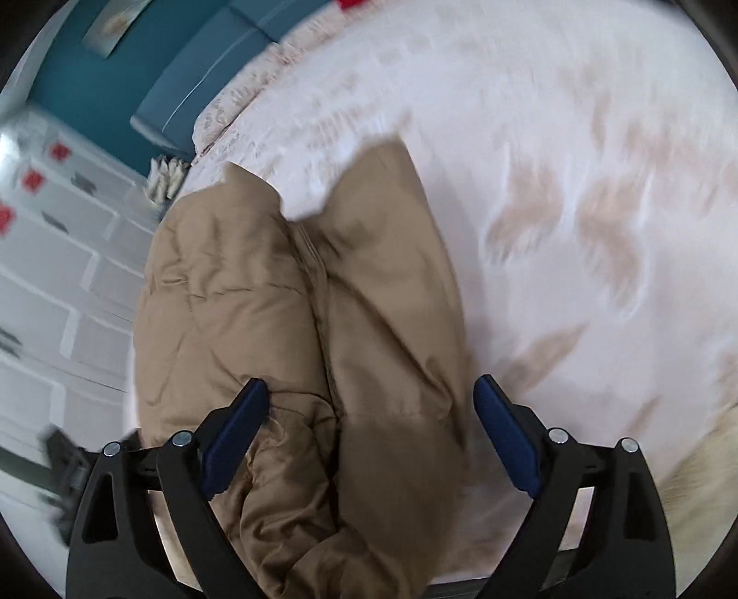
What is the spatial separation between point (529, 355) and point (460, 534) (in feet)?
0.32

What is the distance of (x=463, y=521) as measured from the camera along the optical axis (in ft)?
0.33

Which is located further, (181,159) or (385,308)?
(181,159)

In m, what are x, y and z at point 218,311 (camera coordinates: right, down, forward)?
(-0.082, 0.007, 0.141)

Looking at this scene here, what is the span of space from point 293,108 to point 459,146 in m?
0.51

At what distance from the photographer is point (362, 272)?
13.9 centimetres

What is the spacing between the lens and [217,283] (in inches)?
5.75

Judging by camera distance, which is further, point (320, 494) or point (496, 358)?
point (496, 358)

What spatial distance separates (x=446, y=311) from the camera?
0.12 m

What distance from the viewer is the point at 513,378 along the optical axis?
0.398ft

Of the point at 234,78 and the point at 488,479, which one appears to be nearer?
the point at 488,479

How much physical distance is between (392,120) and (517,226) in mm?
205

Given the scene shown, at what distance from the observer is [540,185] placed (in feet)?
0.48

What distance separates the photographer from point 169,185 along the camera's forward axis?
1.47 meters

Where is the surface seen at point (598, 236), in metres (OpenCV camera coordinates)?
(0.125, -0.034, 0.114)

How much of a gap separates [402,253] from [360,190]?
0.05 metres

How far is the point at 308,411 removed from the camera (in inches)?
4.75
